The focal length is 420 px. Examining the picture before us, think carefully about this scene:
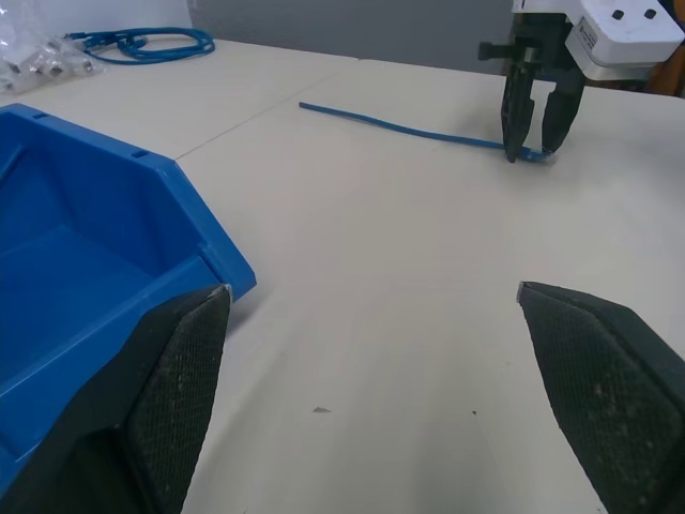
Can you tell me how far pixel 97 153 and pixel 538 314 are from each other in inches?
7.92

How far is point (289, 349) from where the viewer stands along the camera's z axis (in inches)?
7.70

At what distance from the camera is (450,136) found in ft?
1.21

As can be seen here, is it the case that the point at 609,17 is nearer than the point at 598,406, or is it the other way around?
the point at 598,406

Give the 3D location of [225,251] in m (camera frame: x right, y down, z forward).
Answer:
(-0.051, -0.003, 0.182)

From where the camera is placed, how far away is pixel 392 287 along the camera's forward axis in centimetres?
22.8

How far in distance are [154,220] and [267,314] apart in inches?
2.75

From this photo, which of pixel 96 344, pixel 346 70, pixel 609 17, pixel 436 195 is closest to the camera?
pixel 96 344

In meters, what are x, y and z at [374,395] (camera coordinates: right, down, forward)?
(0.013, 0.057, 0.176)

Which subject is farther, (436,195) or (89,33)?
(89,33)

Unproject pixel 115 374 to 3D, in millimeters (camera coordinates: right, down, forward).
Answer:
(-35, 18, 63)

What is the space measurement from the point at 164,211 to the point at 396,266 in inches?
4.98

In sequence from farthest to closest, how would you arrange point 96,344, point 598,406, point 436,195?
1. point 436,195
2. point 96,344
3. point 598,406

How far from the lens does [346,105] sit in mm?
447

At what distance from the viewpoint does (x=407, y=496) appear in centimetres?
14.4

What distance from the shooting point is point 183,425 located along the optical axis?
0.07 metres

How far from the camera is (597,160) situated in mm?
342

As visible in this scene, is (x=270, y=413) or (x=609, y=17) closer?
(x=270, y=413)

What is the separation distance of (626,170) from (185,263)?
337 millimetres

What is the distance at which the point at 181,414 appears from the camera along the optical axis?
0.07 metres

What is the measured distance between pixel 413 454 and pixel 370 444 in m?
0.02

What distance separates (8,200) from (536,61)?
343 mm

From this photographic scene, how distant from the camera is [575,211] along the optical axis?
288 mm
